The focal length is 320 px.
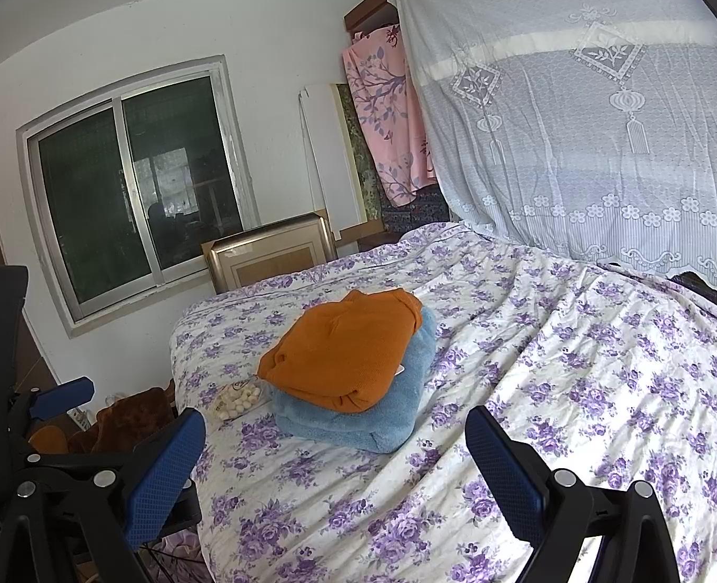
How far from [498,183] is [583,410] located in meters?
0.78

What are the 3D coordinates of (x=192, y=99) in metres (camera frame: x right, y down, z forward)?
(-0.832, -1.025, 1.310)

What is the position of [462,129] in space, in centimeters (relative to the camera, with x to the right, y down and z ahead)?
(34.2, -52.9, 92.6)

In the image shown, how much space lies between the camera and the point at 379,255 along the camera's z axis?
102.5 cm

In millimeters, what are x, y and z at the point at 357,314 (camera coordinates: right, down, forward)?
(-1, 29, 423)

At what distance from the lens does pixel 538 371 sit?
1.325ft

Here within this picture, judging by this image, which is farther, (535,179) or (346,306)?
(535,179)

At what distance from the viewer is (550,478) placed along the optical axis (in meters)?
0.07

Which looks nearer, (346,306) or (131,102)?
(346,306)

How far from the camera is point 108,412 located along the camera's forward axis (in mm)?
544

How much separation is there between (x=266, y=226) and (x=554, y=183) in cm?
130.1

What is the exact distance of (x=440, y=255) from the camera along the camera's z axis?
956mm

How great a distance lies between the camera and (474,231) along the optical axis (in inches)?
41.97

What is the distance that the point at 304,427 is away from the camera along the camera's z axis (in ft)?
1.22

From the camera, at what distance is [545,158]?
732 millimetres

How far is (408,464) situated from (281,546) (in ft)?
0.52

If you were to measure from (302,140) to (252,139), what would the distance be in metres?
0.26

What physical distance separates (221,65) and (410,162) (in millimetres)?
1095

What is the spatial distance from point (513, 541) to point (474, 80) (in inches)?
42.10

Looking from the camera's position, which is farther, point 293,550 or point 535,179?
point 535,179

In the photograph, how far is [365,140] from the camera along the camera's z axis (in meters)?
1.64

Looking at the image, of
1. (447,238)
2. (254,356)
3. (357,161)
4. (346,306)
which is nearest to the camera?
(346,306)

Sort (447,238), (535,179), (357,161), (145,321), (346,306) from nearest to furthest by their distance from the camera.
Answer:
(346,306)
(535,179)
(447,238)
(145,321)
(357,161)
